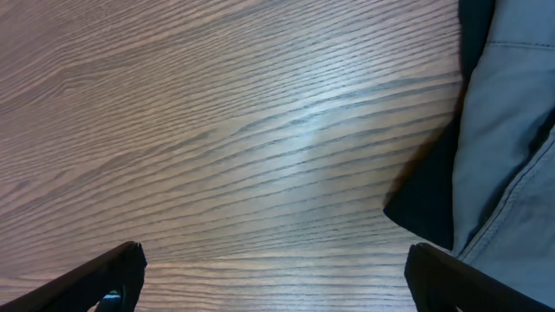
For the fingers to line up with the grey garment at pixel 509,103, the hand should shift 133 millimetres right.
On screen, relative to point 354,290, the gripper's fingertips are higher.
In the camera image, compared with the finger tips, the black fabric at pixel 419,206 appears higher.
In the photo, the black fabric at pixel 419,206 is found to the right of the gripper.
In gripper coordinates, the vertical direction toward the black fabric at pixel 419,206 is down.
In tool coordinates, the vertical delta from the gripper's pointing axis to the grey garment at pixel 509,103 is 32 millimetres up.
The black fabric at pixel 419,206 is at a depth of 201 millimetres.
